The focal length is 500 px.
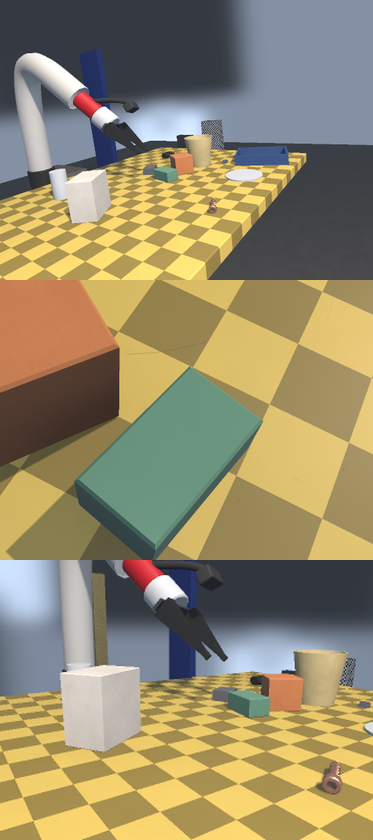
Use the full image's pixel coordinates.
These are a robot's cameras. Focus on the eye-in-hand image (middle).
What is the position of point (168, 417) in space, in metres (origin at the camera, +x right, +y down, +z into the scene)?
(-0.007, -0.001, 0.191)

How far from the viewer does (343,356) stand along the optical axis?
25.2 centimetres

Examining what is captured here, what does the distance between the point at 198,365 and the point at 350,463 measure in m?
0.08

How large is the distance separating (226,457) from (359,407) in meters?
0.09

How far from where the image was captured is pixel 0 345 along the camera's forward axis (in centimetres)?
16.8

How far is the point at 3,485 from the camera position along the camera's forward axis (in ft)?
0.66

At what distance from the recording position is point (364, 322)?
0.867 feet

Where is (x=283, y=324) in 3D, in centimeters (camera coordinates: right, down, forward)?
(5.0, -4.9, 25.7)

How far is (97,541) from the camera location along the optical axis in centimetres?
19.6

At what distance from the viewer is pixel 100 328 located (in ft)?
0.58

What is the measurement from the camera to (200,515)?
20.6 centimetres

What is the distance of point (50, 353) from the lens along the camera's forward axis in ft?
0.55

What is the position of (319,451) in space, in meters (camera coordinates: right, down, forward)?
(0.060, 0.014, 0.226)

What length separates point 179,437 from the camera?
18.8 cm
